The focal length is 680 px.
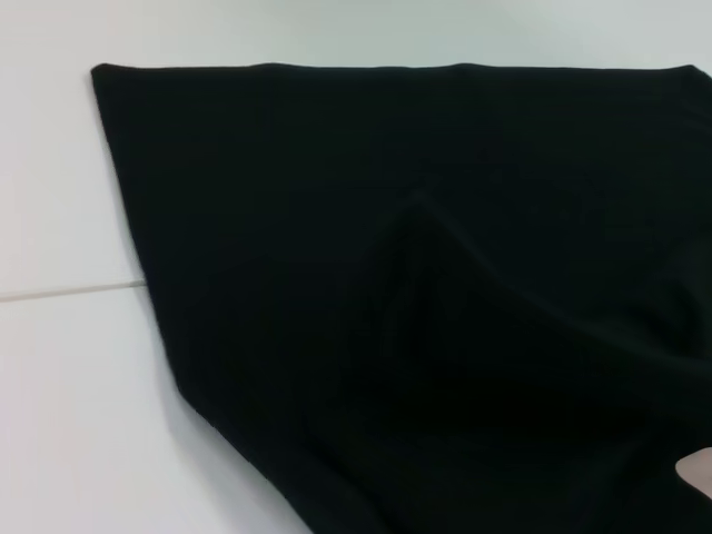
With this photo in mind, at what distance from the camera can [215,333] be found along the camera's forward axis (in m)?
0.272

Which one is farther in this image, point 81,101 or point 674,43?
point 674,43

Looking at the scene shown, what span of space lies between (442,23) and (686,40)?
0.272 m

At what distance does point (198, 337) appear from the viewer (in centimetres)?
27.0

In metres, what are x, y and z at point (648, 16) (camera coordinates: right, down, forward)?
(0.310, -0.264, 0.709)

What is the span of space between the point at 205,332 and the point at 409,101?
24.5cm

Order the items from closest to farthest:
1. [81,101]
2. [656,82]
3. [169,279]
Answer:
[169,279] < [81,101] < [656,82]

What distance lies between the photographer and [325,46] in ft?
1.638

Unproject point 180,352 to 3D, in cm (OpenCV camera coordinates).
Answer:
(-6.5, 3.2, 26.5)

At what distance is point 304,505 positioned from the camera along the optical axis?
0.760 ft

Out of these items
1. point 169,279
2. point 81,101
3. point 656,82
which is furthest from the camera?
point 656,82

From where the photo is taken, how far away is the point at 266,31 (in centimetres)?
50.0

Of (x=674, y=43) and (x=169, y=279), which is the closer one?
(x=169, y=279)

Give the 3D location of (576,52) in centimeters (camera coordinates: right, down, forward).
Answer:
(19.6, -18.7, 58.6)

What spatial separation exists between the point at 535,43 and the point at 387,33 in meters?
0.137

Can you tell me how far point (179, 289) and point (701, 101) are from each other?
453 millimetres

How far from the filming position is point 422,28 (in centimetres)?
56.3

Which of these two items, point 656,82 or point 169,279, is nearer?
point 169,279

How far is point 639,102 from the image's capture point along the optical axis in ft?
1.690

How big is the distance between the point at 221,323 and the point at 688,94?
447mm

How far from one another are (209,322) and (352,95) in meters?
0.220

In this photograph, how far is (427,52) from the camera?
1.728 feet

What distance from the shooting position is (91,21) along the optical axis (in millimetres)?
462
